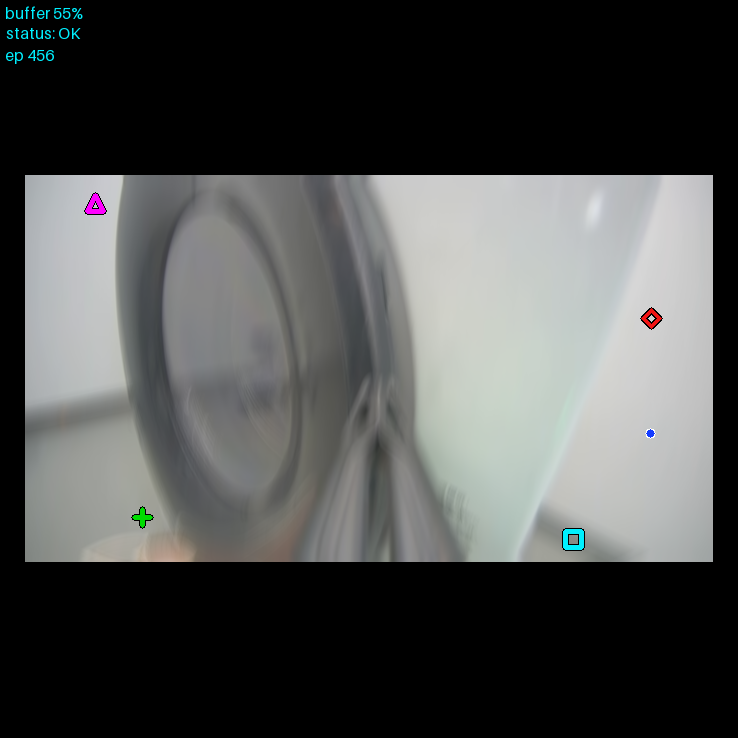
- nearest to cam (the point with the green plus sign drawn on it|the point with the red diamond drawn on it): The point with the red diamond drawn on it
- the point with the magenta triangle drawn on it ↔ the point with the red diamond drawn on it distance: 148.2 centimetres
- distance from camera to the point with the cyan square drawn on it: 69.5 centimetres
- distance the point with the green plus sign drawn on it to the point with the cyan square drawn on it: 108.1 centimetres
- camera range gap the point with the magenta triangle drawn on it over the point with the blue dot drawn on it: 21.8 centimetres
